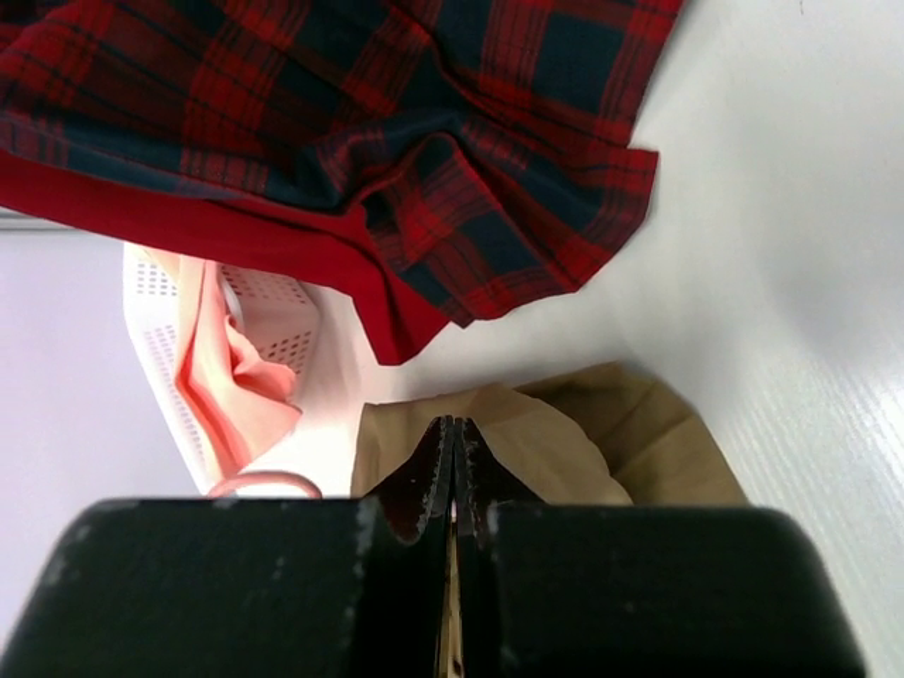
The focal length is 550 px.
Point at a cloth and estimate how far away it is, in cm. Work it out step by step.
Pixel: (472, 120)
Opposite edges: (37, 162), (656, 162)
Size in pixels = 656 - 37 = 619 px
Actual size ≈ 29.0 cm
Distance from the camera = focal length · actual size / size in pixels = 550 · 29.0 / 619 = 25.8 cm
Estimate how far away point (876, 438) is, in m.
0.23
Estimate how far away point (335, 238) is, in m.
0.41
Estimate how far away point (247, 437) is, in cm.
49.1
